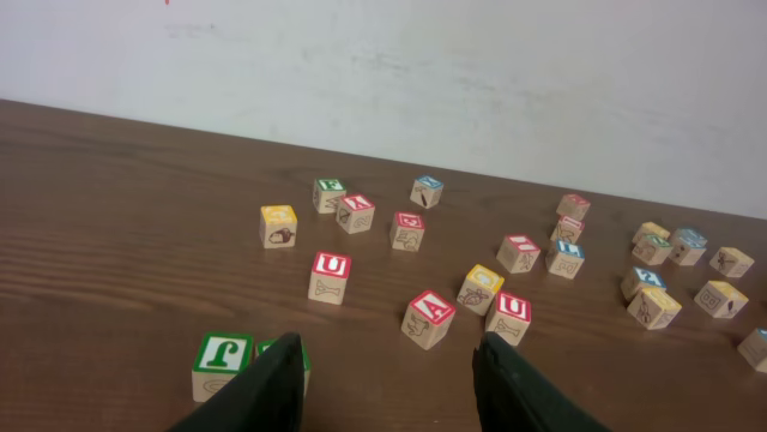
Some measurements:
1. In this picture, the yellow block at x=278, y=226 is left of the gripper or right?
left
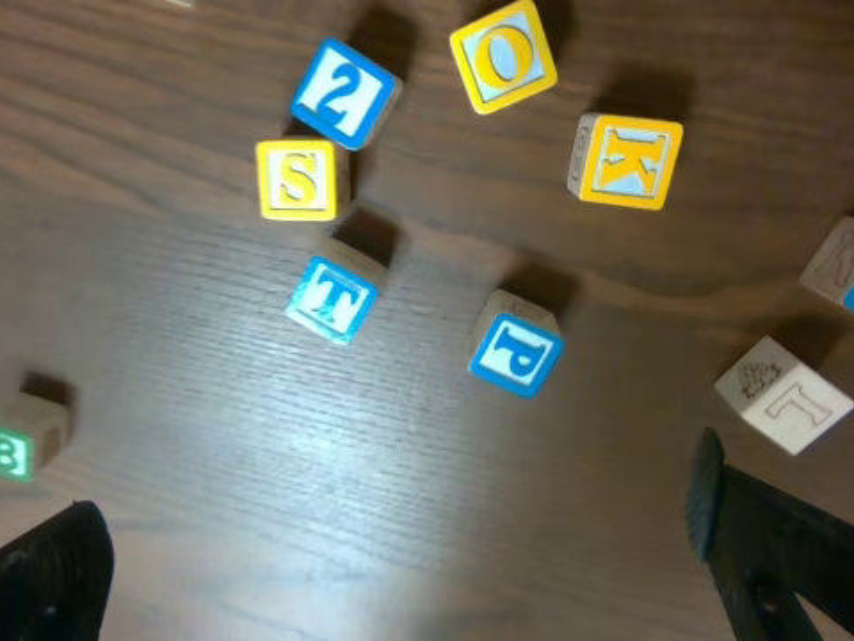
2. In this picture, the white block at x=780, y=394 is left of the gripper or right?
right
